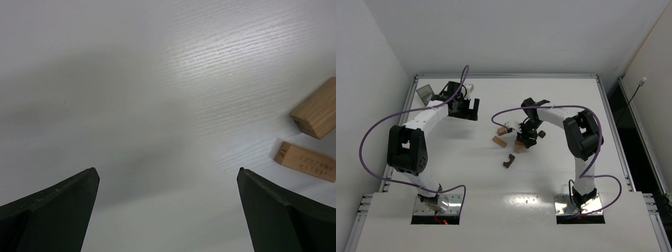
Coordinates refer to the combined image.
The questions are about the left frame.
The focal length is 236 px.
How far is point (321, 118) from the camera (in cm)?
22.6
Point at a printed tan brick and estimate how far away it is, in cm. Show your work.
Location: (308, 163)
Edges: (305, 173), (312, 150)
Size in the image = sqrt((312 - 305)^2 + (173 - 150)^2) = 24 px
Physical size ≈ 2.7 cm
Depth = focal length * physical size / size in the image = 236 * 2.7 / 24 = 26.6 cm
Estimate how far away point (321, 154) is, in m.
0.27
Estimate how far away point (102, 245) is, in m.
0.27
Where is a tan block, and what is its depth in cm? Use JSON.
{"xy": [327, 107], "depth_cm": 22.3}
